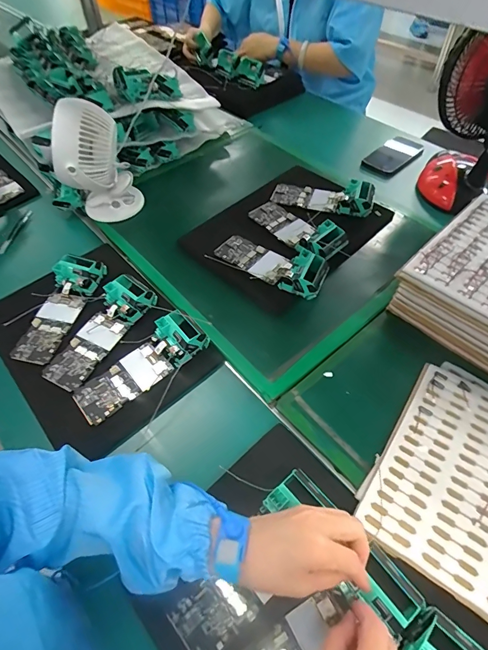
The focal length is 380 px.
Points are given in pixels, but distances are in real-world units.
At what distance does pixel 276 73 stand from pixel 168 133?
15.09 inches

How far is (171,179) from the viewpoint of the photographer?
797 millimetres

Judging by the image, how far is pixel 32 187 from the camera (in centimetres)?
84.5

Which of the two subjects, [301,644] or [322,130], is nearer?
[301,644]

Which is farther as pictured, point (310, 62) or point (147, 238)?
point (310, 62)

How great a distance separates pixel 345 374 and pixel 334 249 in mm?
215

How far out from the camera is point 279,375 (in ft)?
1.749

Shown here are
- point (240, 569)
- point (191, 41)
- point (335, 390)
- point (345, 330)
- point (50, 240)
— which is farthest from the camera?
point (191, 41)

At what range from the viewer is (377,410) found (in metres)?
0.502

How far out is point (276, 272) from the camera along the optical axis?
61.9 cm

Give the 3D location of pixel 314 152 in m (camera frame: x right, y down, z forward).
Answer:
(0.190, -0.463, 1.009)

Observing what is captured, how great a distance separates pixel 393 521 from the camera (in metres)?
0.400

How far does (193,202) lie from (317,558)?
2.142 feet

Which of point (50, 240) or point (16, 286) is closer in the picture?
point (16, 286)

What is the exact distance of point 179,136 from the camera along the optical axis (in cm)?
78.9

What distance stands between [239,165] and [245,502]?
753mm

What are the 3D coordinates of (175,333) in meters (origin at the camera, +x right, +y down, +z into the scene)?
(-0.099, 0.013, 0.543)

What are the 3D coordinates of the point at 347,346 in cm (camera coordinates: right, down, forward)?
(15.3, 3.1, 55.7)

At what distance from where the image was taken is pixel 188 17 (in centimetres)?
138.2

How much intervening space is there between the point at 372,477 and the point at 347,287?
30.9 centimetres

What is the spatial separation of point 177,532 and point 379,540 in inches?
8.37

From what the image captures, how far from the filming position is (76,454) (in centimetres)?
41.3

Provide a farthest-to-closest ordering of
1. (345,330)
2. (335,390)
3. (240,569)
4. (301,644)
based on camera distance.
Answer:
(345,330)
(335,390)
(301,644)
(240,569)
